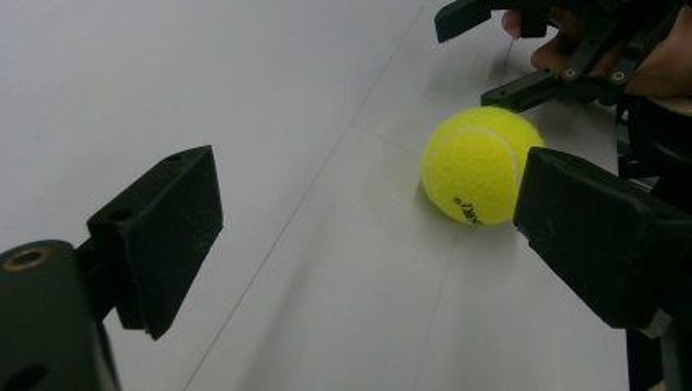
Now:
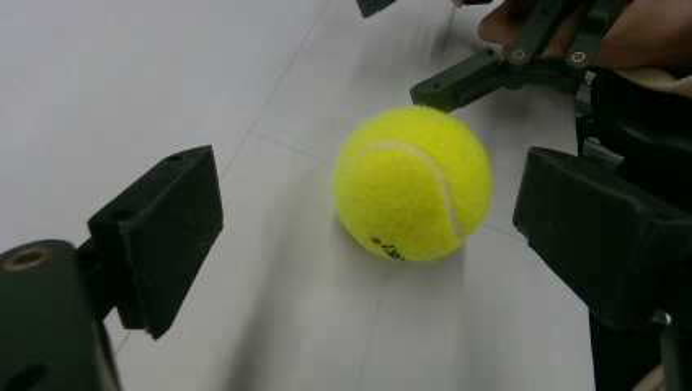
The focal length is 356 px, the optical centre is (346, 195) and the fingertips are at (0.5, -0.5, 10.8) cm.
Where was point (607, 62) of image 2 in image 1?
[643, 90]
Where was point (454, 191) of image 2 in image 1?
[521, 164]
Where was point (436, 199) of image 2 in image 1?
[508, 169]
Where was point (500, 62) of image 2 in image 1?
[554, 79]
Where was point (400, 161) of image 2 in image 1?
[482, 140]
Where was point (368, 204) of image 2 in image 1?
[455, 171]
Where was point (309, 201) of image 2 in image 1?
[396, 178]
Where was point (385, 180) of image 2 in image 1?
[471, 153]
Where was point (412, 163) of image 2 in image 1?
[491, 142]
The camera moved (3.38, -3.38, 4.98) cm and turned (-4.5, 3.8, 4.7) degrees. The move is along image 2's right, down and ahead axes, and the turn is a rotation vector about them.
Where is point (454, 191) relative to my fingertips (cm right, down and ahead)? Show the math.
Same point in image 1: (521, 164)
Lens distortion: small
Without the rotation = (521, 164) rotated by (4.5, -3.8, -4.7) degrees = (490, 124)
Parallax in y = 124 - 191 = -67 px
Pixels from centre = 124 - 195 = -71 px
Depth = (focal length * move down - pixels from centre * move ahead) / parallax = (356 * (-3.38) - (-71) * 4.98) / (-67) = (-1203.28 - (-353.58)) / (-67) = -849.7 / (-67) = 12.7 cm
Right of the camera = (x - centre x) * depth / focal length = (454 - 346) * 12.7 / 356 = 3.9 cm
Down from the camera = (y - centre y) * depth / focal length = (191 - 195) * 12.7 / 356 = -0.1 cm
Offset = (right, down, depth) - fingertips = (3.9, -0.1, 12.7) - (0.5, -0.5, 10.8) = (3.4, 0.4, 1.9) cm
If I closed now, would that point be between the fingertips? no
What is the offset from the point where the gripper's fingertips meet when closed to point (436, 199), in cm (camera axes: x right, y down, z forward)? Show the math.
Same point in image 1: (508, 169)
Lens distortion: small
Without the rotation = (508, 169) rotated by (4.5, -3.8, -4.7) degrees = (478, 130)
Parallax in y = 130 - 199 = -69 px
Pixels from centre = 130 - 195 = -65 px
Depth = (focal length * move down - pixels from centre * move ahead) / parallax = (356 * (-3.38) - (-65) * 4.98) / (-69) = (-1203.28 - (-323.7)) / (-69) = -879.58 / (-69) = 12.7 cm
Right of the camera = (x - centre x) * depth / focal length = (436 - 346) * 12.7 / 356 = 3.2 cm
Down from the camera = (y - centre y) * depth / focal length = (199 - 195) * 12.7 / 356 = 0.1 cm
Offset = (right, down, depth) - fingertips = (3.2, 0.1, 12.7) - (0.5, -0.5, 10.8) = (2.7, 0.6, 1.9) cm
If I closed now, would that point be between the fingertips? no
